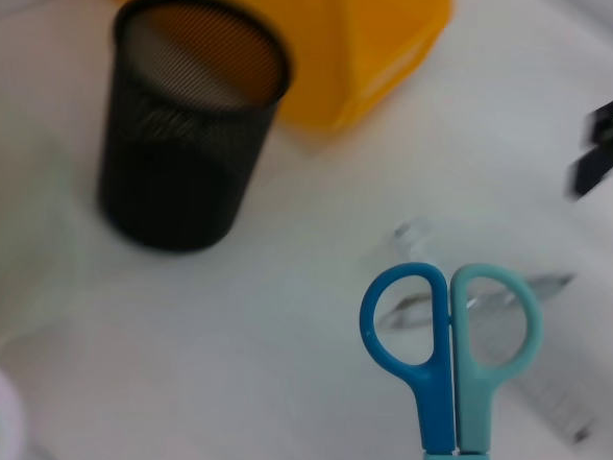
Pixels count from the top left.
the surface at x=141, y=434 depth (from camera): 0.280 meters
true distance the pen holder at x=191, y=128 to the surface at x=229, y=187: 0.052 meters
